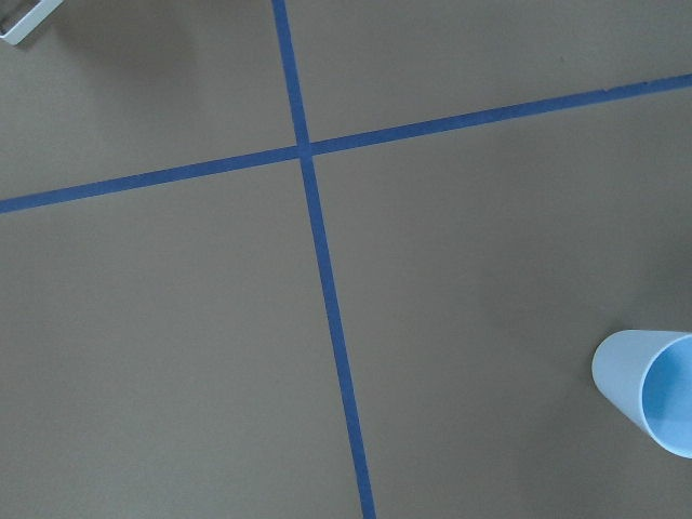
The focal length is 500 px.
In camera coordinates, the point at (310, 303) has a depth of 0.389 m.
The distance from the camera to the point at (190, 116) is 0.384 m.
The point at (413, 84) appears at a camera distance of 0.383 m.
The straight-line distance between the point at (170, 62) and the point at (413, 84) is 0.186 m.
Measured point to point, the point at (104, 377) and the point at (190, 116) are 0.213 m apart.
